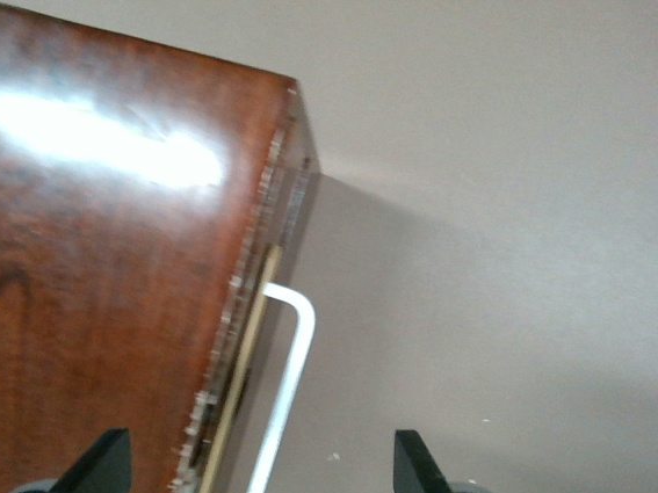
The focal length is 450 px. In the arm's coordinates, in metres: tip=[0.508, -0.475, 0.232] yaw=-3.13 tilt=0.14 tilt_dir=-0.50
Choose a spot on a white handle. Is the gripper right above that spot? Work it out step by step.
White handle: pixel (301, 350)
Spot straight below the gripper: (291, 391)
Offset right in the image ~ 0.007 m
Offset up in the image ~ 0.023 m
Image right, in the arm's axes = (cos(yaw), sin(yaw)) = (cos(-3.13), sin(-3.13)) = (-1.000, -0.012)
Image up, in the arm's axes = (-sin(yaw), cos(yaw)) = (0.012, -1.000)
Move = offset right * image right + offset up * image up = 0.007 * (-1.000, -0.012) + 0.023 * (0.012, -1.000) = (-0.007, -0.023) m
Target = tip + move = (0.508, -0.475) + (-0.007, -0.023) = (0.501, -0.498) m
Length of the move = sqrt((-0.007)**2 + (-0.023)**2) = 0.024 m
Lined up (within 0.02 m)? 0.024 >= 0.02, so no
